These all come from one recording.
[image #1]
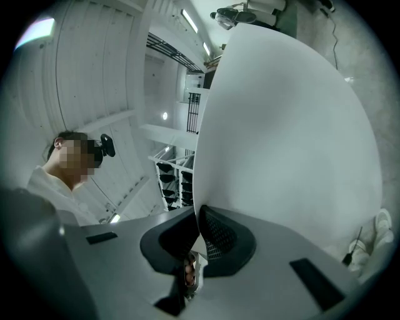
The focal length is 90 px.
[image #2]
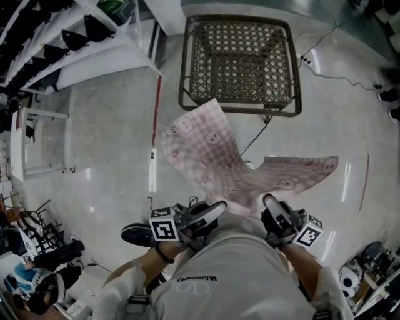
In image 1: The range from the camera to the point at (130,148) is 5.8 feet.
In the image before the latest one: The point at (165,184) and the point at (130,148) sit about 3.7 feet from each other.
